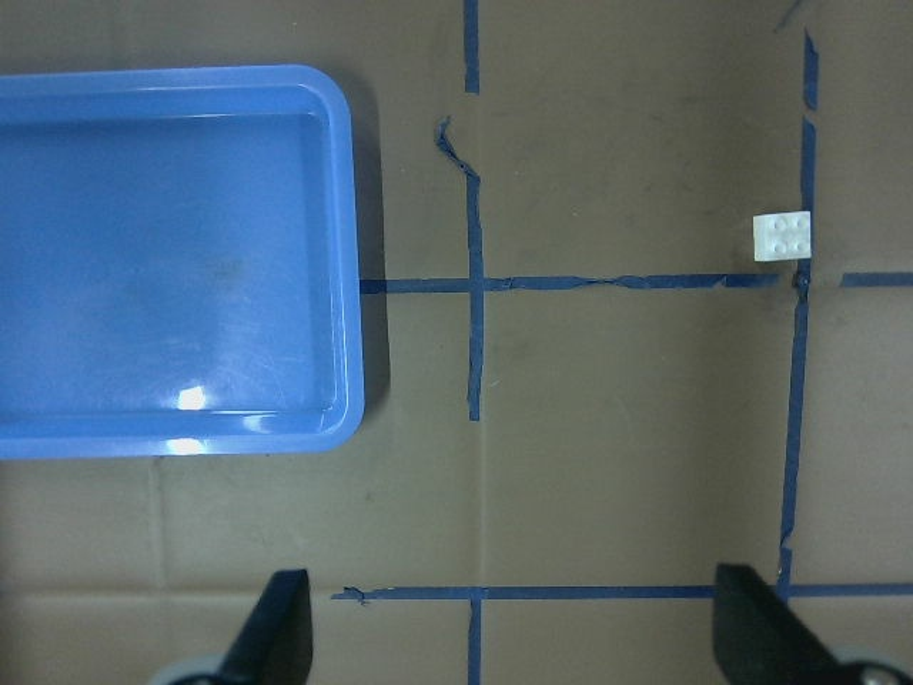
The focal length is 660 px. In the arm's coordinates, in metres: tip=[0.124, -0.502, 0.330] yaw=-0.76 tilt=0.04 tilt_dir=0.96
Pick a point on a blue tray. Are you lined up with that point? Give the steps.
Blue tray: pixel (179, 250)
Where the gripper would land: (480, 389)
Gap right in the picture: about -0.217 m
Gap up in the picture: about 0.108 m
Picture right, in the arm's axes = (cos(yaw), sin(yaw)) = (cos(-0.76), sin(-0.76)) = (0.725, -0.689)
Picture up, in the arm's axes = (-sin(yaw), cos(yaw)) = (0.689, 0.725)
Move = gap right * picture right + gap up * picture up = -0.217 * (0.725, -0.689) + 0.108 * (0.689, 0.725) = (-0.083, 0.228) m
Goal = tip + move = (0.124, -0.502) + (-0.083, 0.228) = (0.041, -0.274) m
Length of the move = sqrt((-0.083)^2 + 0.228^2) = 0.243 m
Lined up (within 0.02 m)? 0.243 >= 0.02, so no
